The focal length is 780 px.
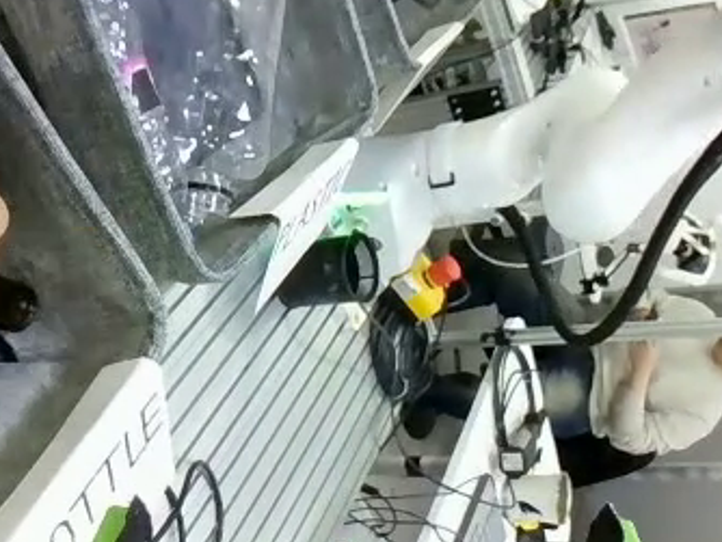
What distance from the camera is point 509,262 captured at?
230.3 centimetres

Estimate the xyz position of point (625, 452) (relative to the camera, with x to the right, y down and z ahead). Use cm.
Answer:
(91.9, 60.6, 253.4)

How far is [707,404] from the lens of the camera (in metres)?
2.34

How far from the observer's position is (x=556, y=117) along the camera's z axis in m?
0.88

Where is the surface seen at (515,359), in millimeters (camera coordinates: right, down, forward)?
(270, 150, 1334)

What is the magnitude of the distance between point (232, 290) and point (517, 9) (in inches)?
53.46

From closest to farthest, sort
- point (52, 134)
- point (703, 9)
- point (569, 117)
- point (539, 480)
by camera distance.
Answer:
point (52, 134)
point (569, 117)
point (539, 480)
point (703, 9)

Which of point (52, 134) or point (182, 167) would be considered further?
point (182, 167)

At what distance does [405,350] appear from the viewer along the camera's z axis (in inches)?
45.15

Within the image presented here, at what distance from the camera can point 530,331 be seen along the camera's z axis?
3.980 feet

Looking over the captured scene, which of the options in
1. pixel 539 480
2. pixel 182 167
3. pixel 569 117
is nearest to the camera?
pixel 182 167

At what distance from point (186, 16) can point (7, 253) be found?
0.754ft

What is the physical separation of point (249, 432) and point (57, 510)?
1.763 ft

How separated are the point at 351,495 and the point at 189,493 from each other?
0.33 m

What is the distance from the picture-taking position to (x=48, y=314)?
404 millimetres

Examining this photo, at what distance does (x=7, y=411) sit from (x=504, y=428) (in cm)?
98.4

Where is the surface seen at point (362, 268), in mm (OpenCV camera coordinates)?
(2, -3, 940)

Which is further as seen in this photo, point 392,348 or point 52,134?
point 392,348

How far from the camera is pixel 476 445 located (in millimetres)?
1153

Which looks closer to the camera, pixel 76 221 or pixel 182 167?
pixel 76 221

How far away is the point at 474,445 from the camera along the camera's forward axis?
1.14 m

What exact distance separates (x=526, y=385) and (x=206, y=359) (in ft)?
2.42

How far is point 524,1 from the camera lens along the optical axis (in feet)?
6.24
